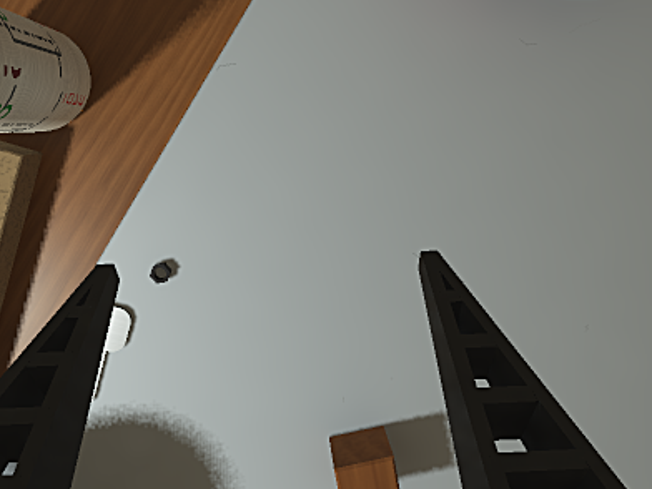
Looking at this photo, what's the depth of the cube @ [366, 474] (cm)? Just the number.
30.3
What's the depth of the spot at pixel [581, 336] in this frame (cm)? Just the number.
33.1
What distance is the spot at pixel [548, 351] from the camera at (cm)? Just the number.
33.2
For this image, determine the depth of the spot at pixel [281, 59]. (Unit: cm) Just the number.
28.3
Which is farther from the spot the photo was taken from, the spot at pixel [276, 313] or the spot at pixel [87, 77]?
spot at pixel [276, 313]
What is the depth value of the spot at pixel [192, 449] (cm)? Just the number.
32.6
Compute the depth of the spot at pixel [587, 225] in camera coordinates. (Unit: cm) Just the number.
31.7
